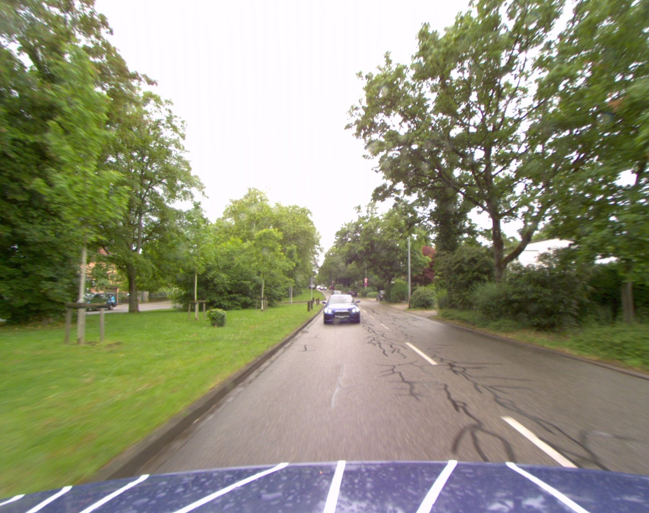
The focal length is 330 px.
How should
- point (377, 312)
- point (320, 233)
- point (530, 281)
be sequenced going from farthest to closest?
point (320, 233) → point (377, 312) → point (530, 281)

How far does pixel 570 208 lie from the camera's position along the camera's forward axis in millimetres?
8859

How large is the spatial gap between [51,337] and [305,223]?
38.4 m

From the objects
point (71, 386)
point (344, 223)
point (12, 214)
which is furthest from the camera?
point (344, 223)

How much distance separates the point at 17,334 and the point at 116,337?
13.3 feet

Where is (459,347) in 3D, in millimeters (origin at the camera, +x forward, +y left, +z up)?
(9384, -4085, -2737)

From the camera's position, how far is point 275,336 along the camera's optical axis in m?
11.2

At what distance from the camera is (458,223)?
20.9m

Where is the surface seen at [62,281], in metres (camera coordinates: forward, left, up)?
(14.03, 10.61, -1.09)

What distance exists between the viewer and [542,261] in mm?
11205

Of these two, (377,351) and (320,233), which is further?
(320,233)

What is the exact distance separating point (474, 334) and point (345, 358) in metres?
7.42

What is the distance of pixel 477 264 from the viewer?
16820 mm

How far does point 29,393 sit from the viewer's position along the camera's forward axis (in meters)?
5.04

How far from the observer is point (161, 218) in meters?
24.6

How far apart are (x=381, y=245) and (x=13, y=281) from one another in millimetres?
29733

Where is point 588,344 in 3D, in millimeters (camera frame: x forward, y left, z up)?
(7987, -6950, -2281)

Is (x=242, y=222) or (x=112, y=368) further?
(x=242, y=222)

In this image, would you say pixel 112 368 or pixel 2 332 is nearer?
pixel 112 368

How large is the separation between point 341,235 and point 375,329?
3004 centimetres

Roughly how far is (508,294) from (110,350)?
13.5 meters

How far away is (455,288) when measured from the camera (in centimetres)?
1776

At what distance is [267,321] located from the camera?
16554mm
